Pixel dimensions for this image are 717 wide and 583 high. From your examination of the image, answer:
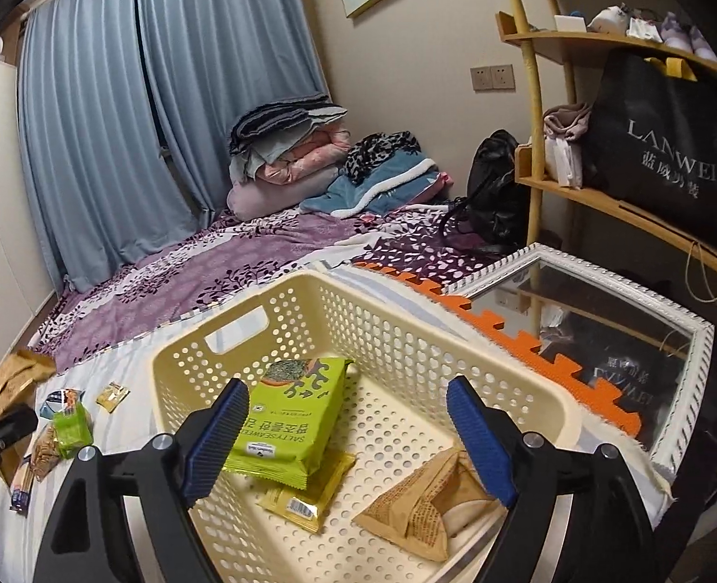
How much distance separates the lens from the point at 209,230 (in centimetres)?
130.5

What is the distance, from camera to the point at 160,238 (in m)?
1.30

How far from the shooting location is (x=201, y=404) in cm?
26.1

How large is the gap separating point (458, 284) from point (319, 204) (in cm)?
89.9

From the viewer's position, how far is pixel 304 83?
4.583 feet

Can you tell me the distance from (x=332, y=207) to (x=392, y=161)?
0.32m

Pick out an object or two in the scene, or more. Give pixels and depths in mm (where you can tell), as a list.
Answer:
- yellow packet (311, 493): 184 mm
- wooden shelf (611, 204)
- green seaweed packet (291, 416): 218 mm
- basket (397, 330): 223 mm
- brown packet (426, 503): 139 mm
- framed mirror (604, 330)

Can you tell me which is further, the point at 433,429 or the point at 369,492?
the point at 433,429

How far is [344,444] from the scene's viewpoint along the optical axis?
9.25 inches

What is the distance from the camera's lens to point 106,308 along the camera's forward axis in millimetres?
838

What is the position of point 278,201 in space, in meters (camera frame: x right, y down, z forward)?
(-0.366, -0.417, 1.290)

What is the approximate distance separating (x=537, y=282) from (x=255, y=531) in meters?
0.49

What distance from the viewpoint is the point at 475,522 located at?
145mm

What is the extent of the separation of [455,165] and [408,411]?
41.45 inches

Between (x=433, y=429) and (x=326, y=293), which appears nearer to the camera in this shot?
(x=433, y=429)

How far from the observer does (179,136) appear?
113.6 cm

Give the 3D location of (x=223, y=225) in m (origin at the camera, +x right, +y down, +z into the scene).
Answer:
(-0.643, -0.322, 1.289)
